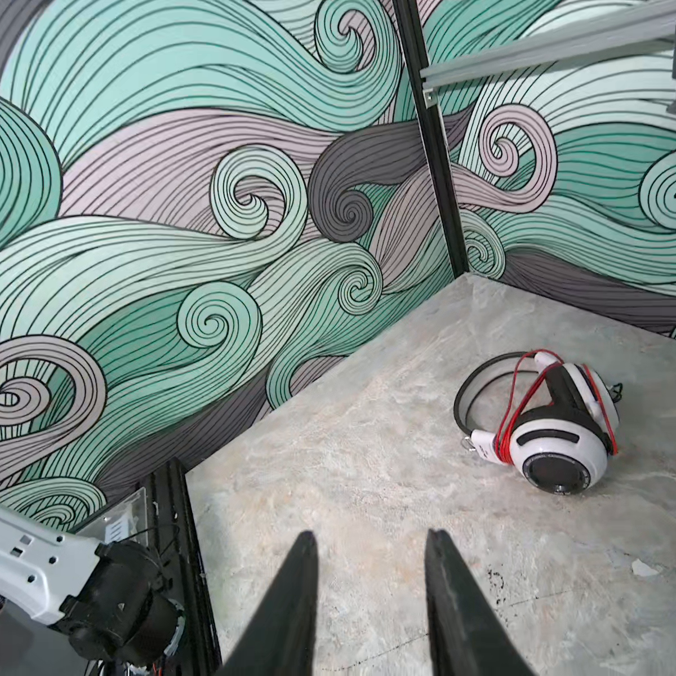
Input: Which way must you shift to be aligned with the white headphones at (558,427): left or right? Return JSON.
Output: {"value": "right"}
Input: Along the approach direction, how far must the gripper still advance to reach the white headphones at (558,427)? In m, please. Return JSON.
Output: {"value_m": 0.255}
